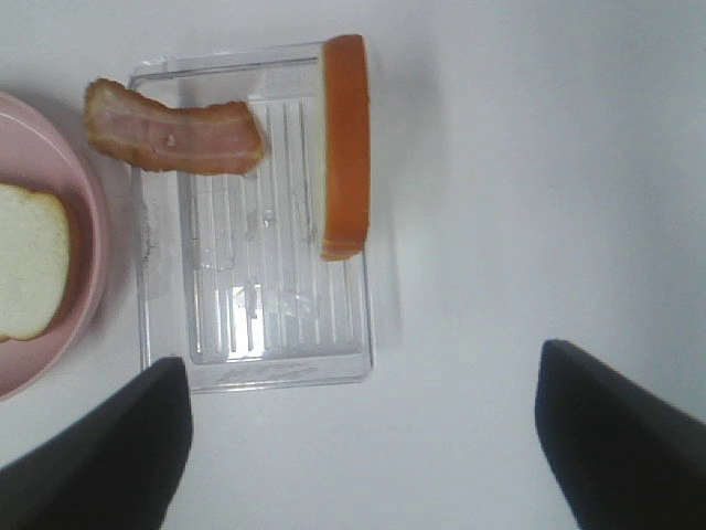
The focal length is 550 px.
(1) Is point (458, 277) set back farther from the camera than point (135, 442)?
Solution: Yes.
(2) Say the depth of point (536, 192).
Solution: Approx. 0.350 meters.
(3) What's the z-distance of point (166, 329) from the camera?
Solution: Approx. 0.368 meters.
(4) Can you estimate how far point (574, 44) is from point (166, 329)?
Solution: Approx. 0.321 meters.
(5) Given 0.15 meters, is point (574, 44) nearer the camera than that?
Solution: No.
